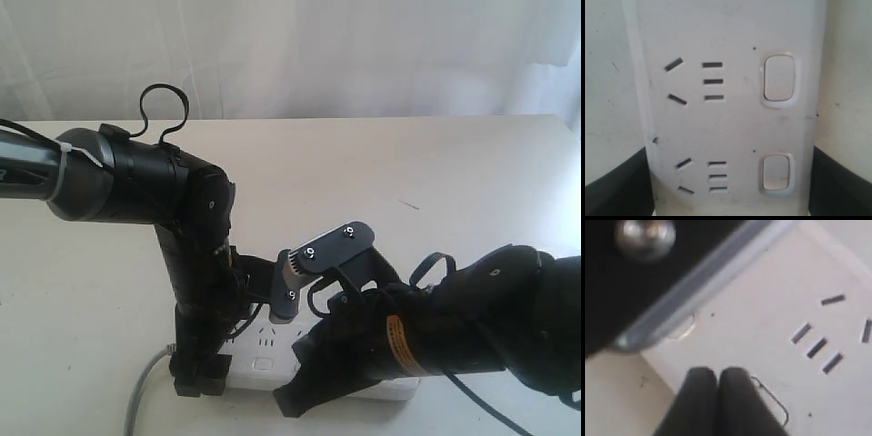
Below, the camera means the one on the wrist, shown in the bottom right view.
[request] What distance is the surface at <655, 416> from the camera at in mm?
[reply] 192 millimetres.
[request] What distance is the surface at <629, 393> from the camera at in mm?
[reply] 195 millimetres.
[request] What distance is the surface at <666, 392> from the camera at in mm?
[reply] 194 millimetres.
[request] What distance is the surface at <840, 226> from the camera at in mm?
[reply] 200 millimetres.
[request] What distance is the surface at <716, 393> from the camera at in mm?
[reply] 113 millimetres.
